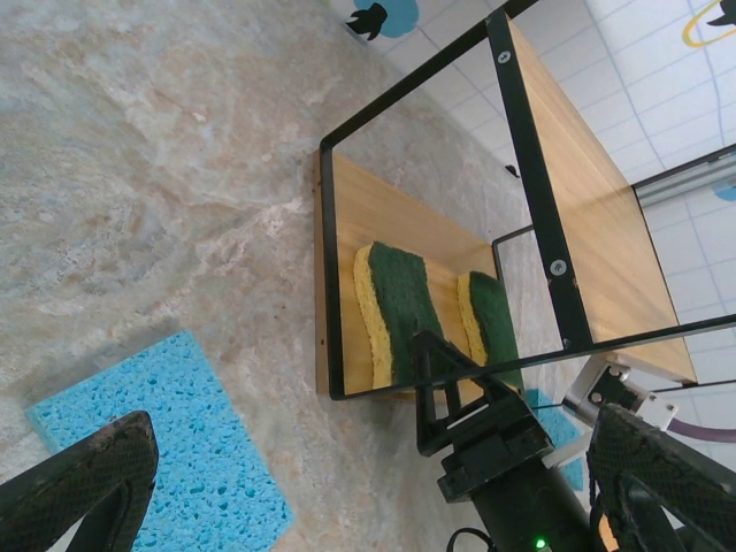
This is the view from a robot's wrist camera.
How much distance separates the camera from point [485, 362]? approximately 427 mm
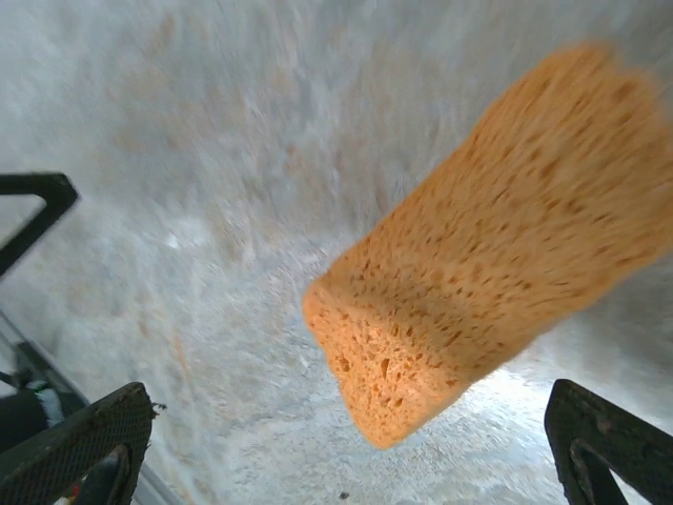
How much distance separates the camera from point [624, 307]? approximately 109 mm
